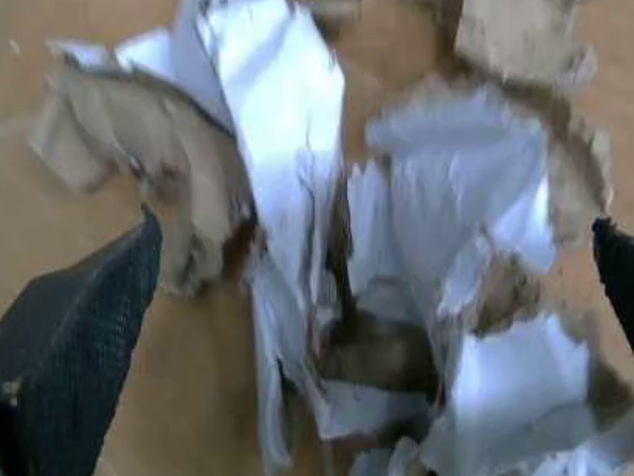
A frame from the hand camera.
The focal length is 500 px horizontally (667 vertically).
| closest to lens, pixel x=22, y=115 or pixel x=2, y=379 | Pixel x=2, y=379. |
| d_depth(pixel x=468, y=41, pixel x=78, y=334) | 10 cm. |
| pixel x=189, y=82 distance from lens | 18 cm. |
